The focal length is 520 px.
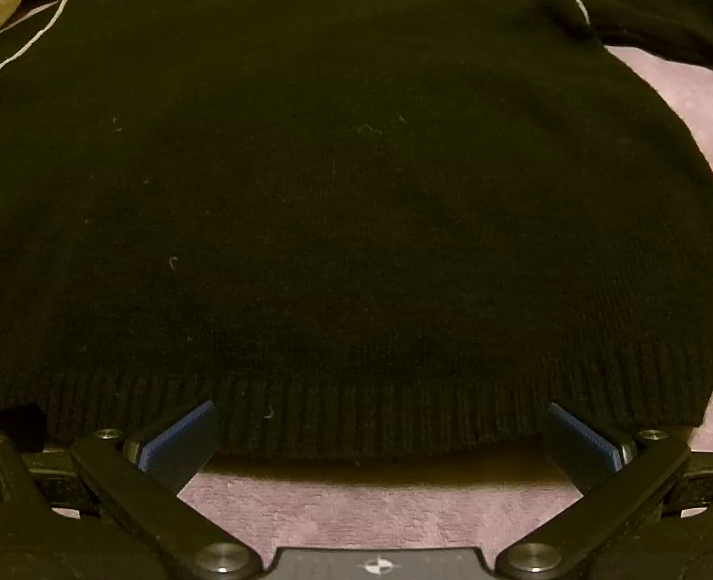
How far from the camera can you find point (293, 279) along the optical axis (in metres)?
0.247

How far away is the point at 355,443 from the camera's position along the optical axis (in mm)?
206

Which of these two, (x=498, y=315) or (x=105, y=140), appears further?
(x=105, y=140)

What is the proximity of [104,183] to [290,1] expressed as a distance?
27.3 centimetres

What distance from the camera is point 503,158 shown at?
11.15 inches

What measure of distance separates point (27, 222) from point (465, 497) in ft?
0.984

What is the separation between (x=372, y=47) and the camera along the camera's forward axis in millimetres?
371

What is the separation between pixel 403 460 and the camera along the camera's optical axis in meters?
0.210

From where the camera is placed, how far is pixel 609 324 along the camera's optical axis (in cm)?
21.6

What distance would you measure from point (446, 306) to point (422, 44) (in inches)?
9.42

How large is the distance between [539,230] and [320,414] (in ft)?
0.456

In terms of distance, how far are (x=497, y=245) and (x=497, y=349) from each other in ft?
0.186

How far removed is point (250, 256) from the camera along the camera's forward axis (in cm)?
25.6

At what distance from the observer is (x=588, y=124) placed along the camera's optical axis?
0.951ft

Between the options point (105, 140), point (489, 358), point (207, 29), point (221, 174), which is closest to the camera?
point (489, 358)

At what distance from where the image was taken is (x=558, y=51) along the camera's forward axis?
1.169 ft

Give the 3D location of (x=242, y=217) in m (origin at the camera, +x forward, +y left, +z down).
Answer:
(0.271, 0.060, -0.038)

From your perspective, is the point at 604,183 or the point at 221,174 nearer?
the point at 604,183

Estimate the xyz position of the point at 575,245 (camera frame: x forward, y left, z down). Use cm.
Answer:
(24.3, -10.8, -2.2)

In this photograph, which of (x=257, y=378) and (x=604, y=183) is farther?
(x=604, y=183)

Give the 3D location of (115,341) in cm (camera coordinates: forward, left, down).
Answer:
(23.9, 11.9, 2.6)

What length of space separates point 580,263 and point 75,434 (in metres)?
0.254

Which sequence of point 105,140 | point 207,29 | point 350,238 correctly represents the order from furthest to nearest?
1. point 207,29
2. point 105,140
3. point 350,238
